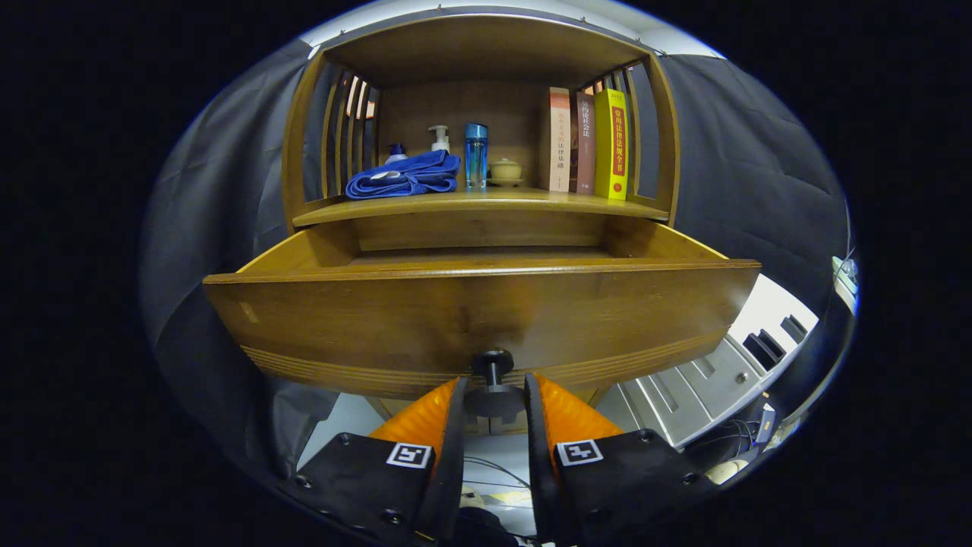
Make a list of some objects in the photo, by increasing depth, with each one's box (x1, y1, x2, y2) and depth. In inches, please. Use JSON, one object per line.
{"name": "wooden drawer", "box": [204, 211, 760, 399], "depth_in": 5.4}
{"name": "yellow book", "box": [595, 89, 629, 200], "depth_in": 12.7}
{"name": "blue towel", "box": [345, 150, 461, 199], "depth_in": 14.6}
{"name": "brown book", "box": [570, 91, 596, 194], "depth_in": 15.4}
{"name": "brown book", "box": [538, 87, 570, 192], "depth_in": 16.7}
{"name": "blue bottle", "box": [465, 123, 488, 189], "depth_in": 19.1}

